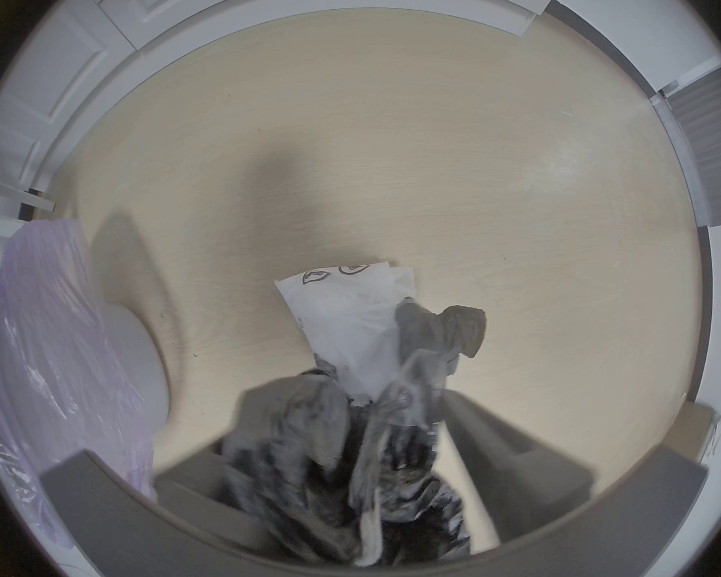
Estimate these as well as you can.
What distance separates pixel column 231, row 134 from the camera?
[A] 41.2 centimetres [B] 18.9 centimetres [C] 27.9 centimetres [D] 60.8 centimetres
Answer:
[B] 18.9 centimetres
distance from camera to pixel column 204, row 327?
[A] 4.5 centimetres [B] 19.1 centimetres [C] 9.3 centimetres
Answer:
[B] 19.1 centimetres
depth of pixel column 357, row 256
[A] 19.1 centimetres [B] 35.2 centimetres [C] 10.4 centimetres
Answer:
[A] 19.1 centimetres
Camera-to-pixel column 472, row 251 range?
[A] 19.1 centimetres [B] 27.6 centimetres
Answer:
[A] 19.1 centimetres
What's the range from the camera to pixel column 500, row 230?
[A] 5.7 centimetres [B] 10.5 centimetres [C] 3.1 centimetres [D] 19.2 centimetres
Answer:
[D] 19.2 centimetres
How far off is pixel column 264, row 212 from whoever took this picture?
[A] 9.7 centimetres [B] 19.0 centimetres
Answer:
[B] 19.0 centimetres
depth of pixel column 276, row 256
[A] 19.1 centimetres [B] 12.5 centimetres
Answer:
[A] 19.1 centimetres
